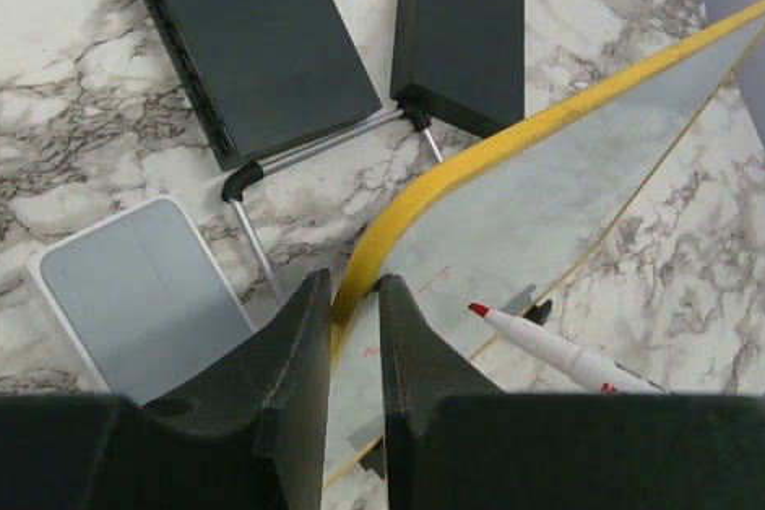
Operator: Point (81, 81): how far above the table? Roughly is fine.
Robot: approx. 0 centimetres
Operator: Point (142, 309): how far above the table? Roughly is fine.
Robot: approx. 2 centimetres
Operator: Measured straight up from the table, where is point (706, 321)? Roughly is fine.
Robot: approx. 0 centimetres
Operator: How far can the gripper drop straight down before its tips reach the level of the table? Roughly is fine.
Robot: approx. 18 centimetres
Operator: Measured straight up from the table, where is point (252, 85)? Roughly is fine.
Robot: approx. 2 centimetres
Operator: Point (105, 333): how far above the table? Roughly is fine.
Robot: approx. 2 centimetres
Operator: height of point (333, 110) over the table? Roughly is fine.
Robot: approx. 2 centimetres
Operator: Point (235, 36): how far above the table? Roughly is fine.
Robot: approx. 2 centimetres
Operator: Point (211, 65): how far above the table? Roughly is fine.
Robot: approx. 2 centimetres
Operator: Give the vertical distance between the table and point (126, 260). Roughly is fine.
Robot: approx. 2 centimetres
